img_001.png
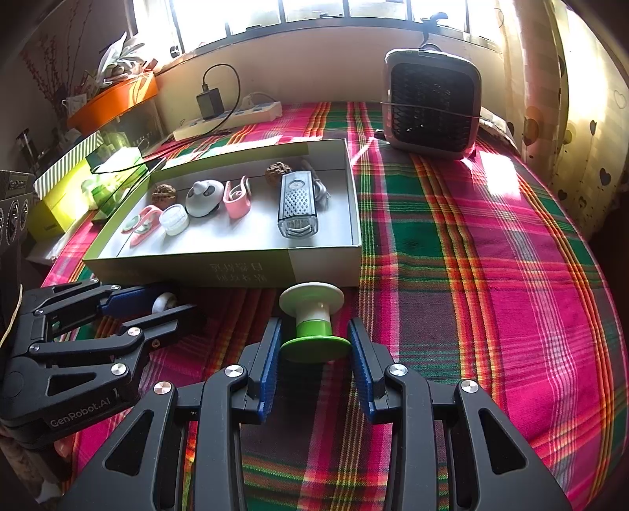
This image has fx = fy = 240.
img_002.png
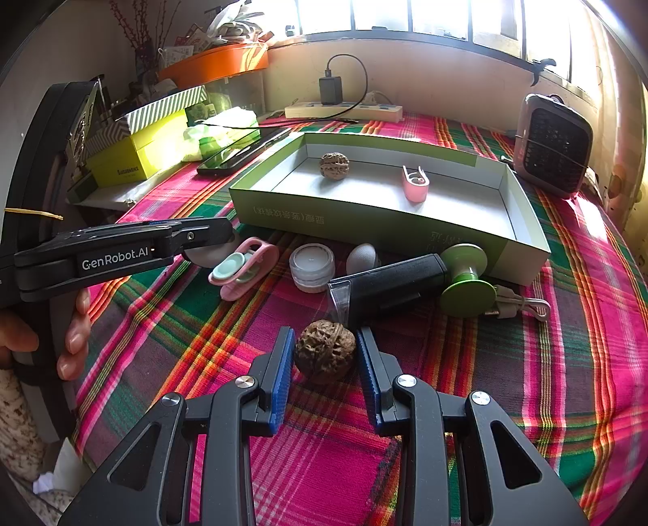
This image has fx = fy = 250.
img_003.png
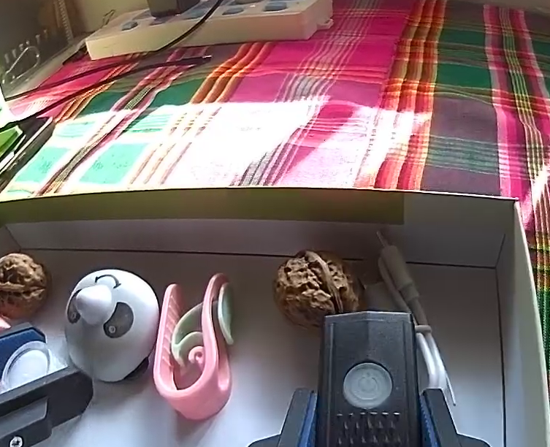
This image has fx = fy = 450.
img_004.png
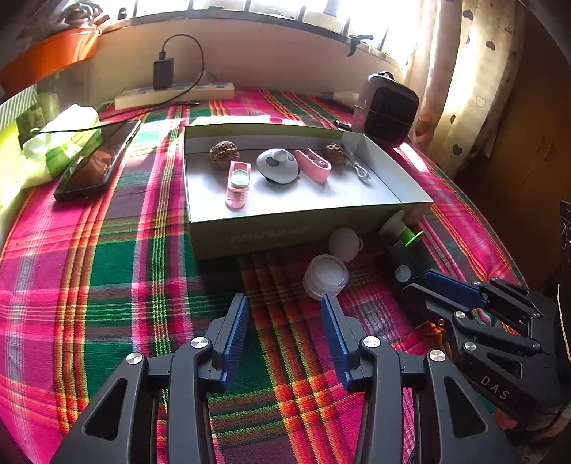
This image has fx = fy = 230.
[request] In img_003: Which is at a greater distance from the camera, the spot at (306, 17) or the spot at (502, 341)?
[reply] the spot at (306, 17)
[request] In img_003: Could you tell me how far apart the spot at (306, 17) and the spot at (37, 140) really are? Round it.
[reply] The distance is about 23 cm.
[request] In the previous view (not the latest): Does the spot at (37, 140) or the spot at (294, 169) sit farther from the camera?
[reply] I think the spot at (37, 140).
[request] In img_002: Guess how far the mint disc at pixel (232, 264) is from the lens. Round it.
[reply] Looks like 15 cm.
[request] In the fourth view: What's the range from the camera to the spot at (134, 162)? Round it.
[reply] The camera is 20 cm from the spot at (134, 162).
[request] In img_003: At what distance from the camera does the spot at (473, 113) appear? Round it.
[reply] Around 23 cm.
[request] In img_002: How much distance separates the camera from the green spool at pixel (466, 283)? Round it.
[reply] About 11 cm from the camera.
